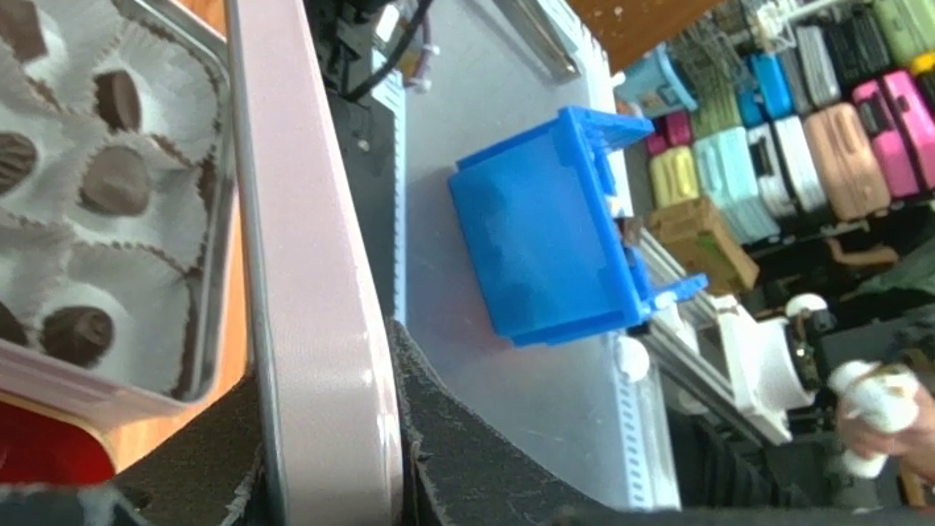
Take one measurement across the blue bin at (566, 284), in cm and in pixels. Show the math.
True size ≈ 15.1 cm
Edge pixels: (538, 127), (609, 331)
Apparent size = √((609 - 538)² + (331 - 127)²) = 216 px
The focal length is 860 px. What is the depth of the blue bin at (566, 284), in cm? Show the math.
Distance from the camera = focal length · true size / apparent size = 860 · 15.1 / 216 = 60.1 cm
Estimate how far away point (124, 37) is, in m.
0.396
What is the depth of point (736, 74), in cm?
409.8
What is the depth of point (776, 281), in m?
4.256
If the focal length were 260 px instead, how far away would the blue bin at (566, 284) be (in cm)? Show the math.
Distance from the camera = focal length · true size / apparent size = 260 · 15.1 / 216 = 18.2 cm
